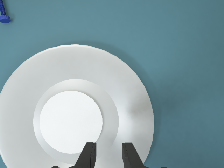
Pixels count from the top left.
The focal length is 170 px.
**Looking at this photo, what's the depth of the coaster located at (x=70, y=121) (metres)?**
The distance between the camera and the coaster located at (x=70, y=121) comes out to 0.233 m.

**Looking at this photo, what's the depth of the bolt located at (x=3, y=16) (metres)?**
The distance between the camera and the bolt located at (x=3, y=16) comes out to 0.221 m.

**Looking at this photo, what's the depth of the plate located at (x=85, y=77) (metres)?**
The distance between the camera and the plate located at (x=85, y=77) comes out to 0.236 m.

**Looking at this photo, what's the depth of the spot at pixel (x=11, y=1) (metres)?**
The distance between the camera and the spot at pixel (x=11, y=1) comes out to 0.235 m.

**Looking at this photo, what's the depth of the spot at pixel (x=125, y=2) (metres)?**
The distance between the camera and the spot at pixel (x=125, y=2) comes out to 0.243 m.

